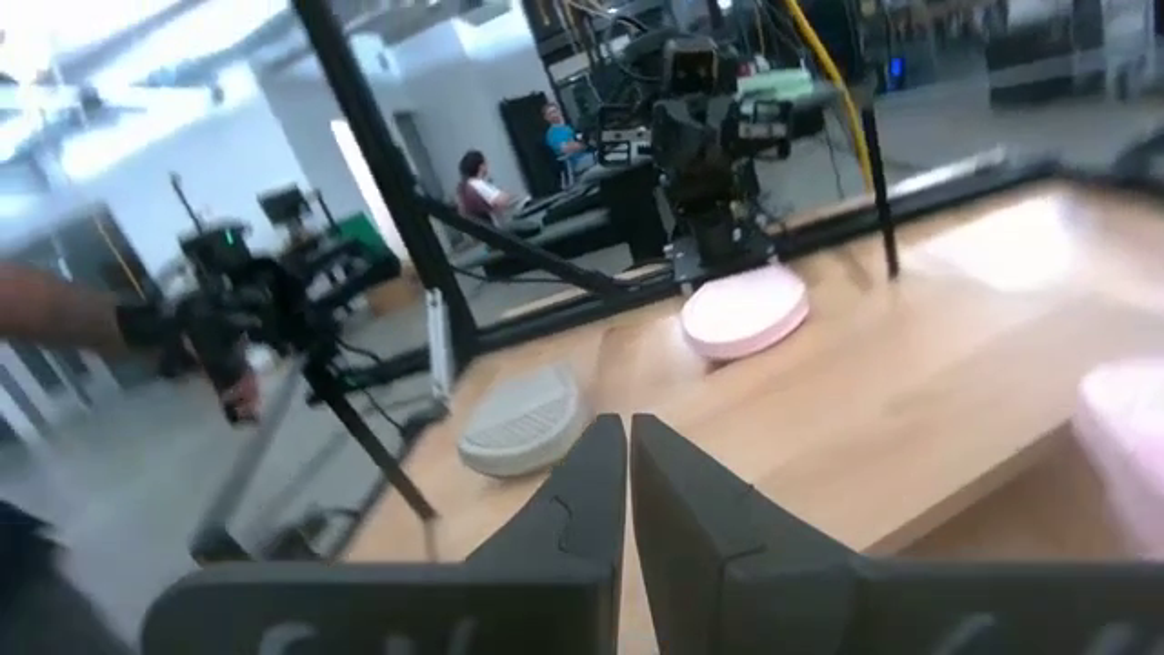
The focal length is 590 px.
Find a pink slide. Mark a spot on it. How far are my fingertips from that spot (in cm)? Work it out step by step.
Where the fingertips would meet: pixel (635, 433), depth ≈ 10.9 cm
Pink slide: pixel (746, 310), depth ≈ 46.4 cm
Ahead = object depth - fingertip depth = 46.4 - 10.9 = 35.5 cm
Right of the fingertips ≈ 12.2 cm
Down from the fingertips ≈ -3.6 cm
Total distance = sqrt(ahead^2 + right^2 + down^2) = sqrt(35.5^2 + 12.2^2 + (-3.6)^2) = 37.7 cm
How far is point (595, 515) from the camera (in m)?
0.067
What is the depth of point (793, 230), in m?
0.777
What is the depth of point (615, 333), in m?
0.719
